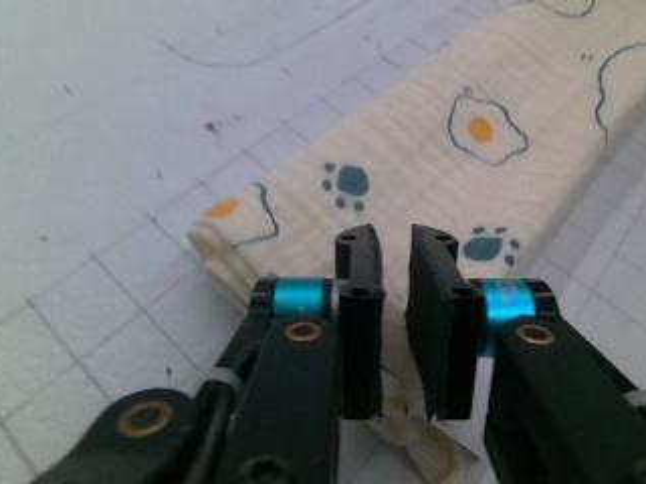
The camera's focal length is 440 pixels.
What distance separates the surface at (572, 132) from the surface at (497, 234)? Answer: ~67 mm
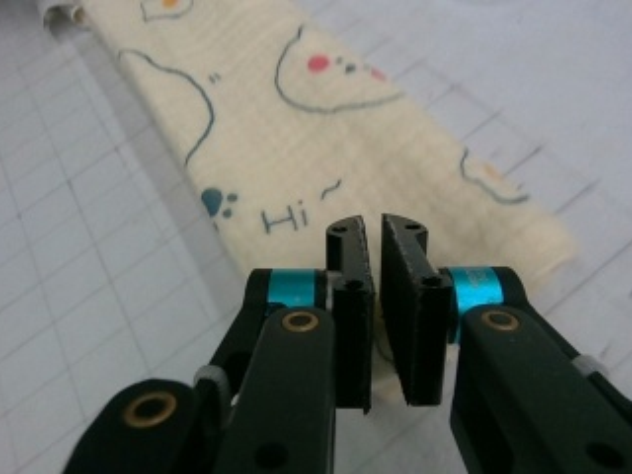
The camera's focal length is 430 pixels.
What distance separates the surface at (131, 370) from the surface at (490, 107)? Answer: ~148 mm
